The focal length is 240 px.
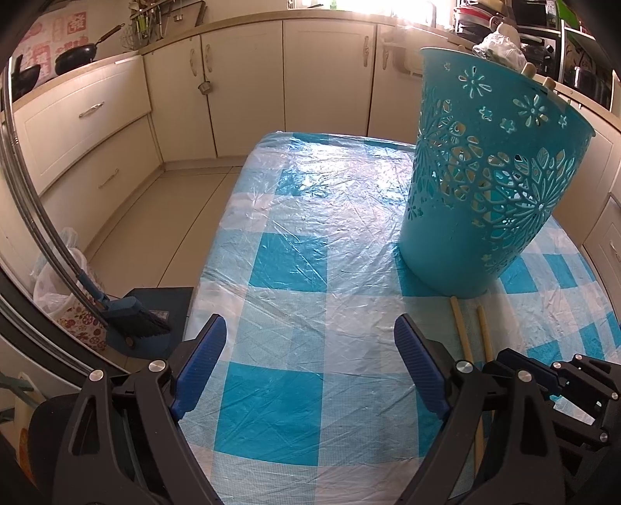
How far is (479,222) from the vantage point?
109 millimetres

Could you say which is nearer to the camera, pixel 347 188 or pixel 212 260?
pixel 212 260

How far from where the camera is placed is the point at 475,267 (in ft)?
0.428

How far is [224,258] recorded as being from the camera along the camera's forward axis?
182mm

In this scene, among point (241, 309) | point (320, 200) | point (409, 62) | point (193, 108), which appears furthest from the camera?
point (193, 108)

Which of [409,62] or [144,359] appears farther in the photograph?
[409,62]

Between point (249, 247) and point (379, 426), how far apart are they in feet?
0.525

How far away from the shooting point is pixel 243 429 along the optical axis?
0.099m

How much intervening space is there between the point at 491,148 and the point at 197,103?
1202 mm

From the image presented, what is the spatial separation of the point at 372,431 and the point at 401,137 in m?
1.108

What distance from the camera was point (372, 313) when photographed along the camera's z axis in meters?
0.153

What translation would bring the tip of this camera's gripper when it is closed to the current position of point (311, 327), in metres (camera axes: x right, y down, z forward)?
(0.002, 0.012, 0.015)

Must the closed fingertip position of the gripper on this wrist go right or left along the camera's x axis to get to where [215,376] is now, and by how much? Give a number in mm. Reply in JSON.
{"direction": "left", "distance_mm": 54}

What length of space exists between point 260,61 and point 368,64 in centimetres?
44.2

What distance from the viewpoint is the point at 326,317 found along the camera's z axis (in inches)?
5.93

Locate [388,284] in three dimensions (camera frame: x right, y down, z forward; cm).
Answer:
(5.9, 2.3, 17.0)

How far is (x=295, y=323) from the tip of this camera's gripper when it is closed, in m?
0.021

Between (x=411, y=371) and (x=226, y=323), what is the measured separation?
114 millimetres

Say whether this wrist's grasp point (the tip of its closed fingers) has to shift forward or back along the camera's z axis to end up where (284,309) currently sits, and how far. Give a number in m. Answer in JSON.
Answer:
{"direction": "forward", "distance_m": 0.023}

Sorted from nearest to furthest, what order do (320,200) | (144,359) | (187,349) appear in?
1. (187,349)
2. (320,200)
3. (144,359)

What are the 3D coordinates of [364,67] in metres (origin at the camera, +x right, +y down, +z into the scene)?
(0.225, -0.744, 0.728)

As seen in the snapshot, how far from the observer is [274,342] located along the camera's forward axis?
137mm

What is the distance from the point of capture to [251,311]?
15.1cm

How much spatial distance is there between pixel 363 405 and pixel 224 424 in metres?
0.077

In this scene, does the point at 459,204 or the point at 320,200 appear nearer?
the point at 459,204

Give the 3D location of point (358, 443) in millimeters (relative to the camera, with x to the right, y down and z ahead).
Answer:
(26, 101, 95)

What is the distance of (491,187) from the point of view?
0.092 metres
